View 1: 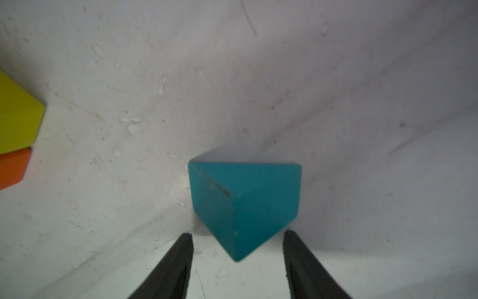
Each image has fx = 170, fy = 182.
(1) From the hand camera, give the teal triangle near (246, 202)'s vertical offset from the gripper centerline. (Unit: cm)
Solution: Target offset 4 cm up.
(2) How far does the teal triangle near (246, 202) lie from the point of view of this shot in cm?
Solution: 6 cm, roughly.
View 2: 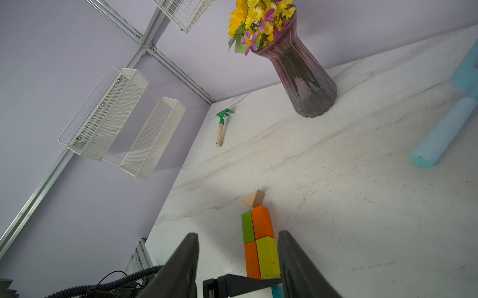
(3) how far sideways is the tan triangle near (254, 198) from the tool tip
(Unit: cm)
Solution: My estimate is 4 cm to the right.
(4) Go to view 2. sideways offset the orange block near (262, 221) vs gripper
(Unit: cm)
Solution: It comes to 5 cm to the right.
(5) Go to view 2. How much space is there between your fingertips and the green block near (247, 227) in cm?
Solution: My estimate: 30 cm.
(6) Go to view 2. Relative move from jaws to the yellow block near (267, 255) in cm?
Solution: Approximately 6 cm to the right, 22 cm down and 13 cm forward.
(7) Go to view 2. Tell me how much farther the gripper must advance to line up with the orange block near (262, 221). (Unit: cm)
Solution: Close to 19 cm.
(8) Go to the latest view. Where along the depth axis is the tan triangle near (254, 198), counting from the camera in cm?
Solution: Maybe 39 cm.
